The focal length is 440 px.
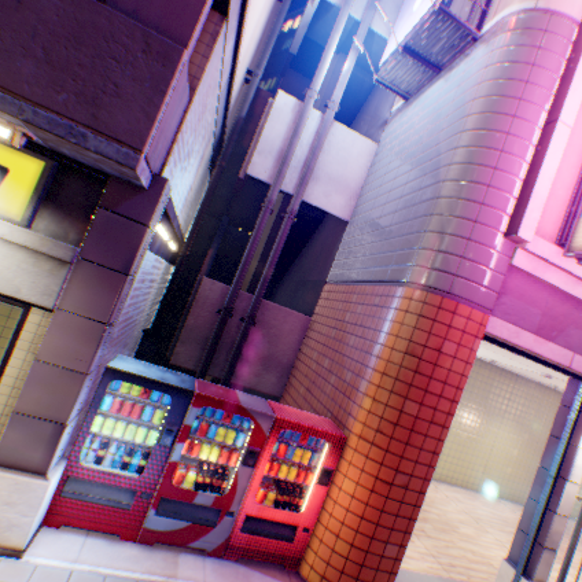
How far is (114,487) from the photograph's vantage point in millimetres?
5808

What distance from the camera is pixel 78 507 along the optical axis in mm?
5667

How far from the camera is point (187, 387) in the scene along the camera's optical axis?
5955 mm

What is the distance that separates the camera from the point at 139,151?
433 centimetres

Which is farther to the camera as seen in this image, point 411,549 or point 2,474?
point 411,549

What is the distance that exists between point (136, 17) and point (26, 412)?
411 centimetres

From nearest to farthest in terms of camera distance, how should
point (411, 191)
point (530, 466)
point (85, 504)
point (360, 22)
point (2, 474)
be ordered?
point (2, 474), point (85, 504), point (411, 191), point (360, 22), point (530, 466)

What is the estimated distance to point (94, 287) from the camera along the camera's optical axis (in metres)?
5.13

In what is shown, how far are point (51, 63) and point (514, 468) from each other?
17.0 meters

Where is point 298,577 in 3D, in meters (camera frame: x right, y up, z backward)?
(0.13, -4.10, -6.13)

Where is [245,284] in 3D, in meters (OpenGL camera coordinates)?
(-1.36, 0.17, -14.30)

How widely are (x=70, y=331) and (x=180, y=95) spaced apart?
9.12 ft

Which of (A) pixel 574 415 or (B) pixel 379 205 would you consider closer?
(A) pixel 574 415

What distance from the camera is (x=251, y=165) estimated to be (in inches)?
408

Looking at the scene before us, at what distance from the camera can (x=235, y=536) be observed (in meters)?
6.04

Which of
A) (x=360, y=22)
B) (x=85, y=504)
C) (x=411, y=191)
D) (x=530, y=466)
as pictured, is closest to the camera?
(x=85, y=504)

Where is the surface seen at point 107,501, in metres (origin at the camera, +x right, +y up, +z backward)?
(-2.25, -2.66, -5.75)

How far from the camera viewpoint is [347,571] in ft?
19.0

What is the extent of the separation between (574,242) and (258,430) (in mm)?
5145

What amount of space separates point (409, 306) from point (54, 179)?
15.2 feet

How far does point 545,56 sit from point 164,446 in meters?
7.66

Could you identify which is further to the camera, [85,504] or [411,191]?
[411,191]

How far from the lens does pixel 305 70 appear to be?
1963 cm
